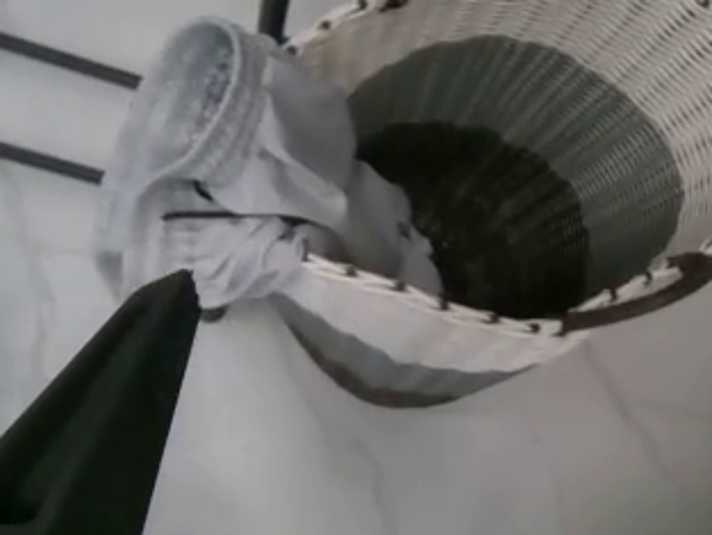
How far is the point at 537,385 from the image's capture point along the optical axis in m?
0.979

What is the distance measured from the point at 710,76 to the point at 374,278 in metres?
0.426

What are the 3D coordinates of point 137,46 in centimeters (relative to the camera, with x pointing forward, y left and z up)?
(102.1, 28.7, 29.1)

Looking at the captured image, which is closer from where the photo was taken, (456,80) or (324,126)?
(324,126)

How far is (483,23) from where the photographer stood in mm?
713

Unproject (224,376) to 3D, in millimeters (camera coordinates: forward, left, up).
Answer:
(899, 157, -133)

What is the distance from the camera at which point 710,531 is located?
964 millimetres

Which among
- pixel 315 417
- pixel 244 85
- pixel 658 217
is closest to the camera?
pixel 244 85

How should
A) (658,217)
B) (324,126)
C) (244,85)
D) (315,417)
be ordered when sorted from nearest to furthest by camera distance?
(244,85)
(324,126)
(658,217)
(315,417)

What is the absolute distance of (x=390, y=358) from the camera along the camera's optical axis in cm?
65.1

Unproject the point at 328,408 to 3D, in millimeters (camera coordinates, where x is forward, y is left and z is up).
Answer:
(910, 32, -175)

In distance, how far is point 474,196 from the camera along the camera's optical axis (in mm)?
970

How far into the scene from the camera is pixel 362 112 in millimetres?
772

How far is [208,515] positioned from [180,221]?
47.5 cm

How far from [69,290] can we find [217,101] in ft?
1.689

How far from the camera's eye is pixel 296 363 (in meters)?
0.921

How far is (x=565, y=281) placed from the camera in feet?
2.944

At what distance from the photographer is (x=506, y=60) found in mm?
775

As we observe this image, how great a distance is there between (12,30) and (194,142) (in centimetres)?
66.0

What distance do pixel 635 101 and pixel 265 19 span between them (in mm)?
390

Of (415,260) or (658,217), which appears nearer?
(658,217)

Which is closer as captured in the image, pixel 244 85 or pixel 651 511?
pixel 244 85

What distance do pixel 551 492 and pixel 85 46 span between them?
0.845 m
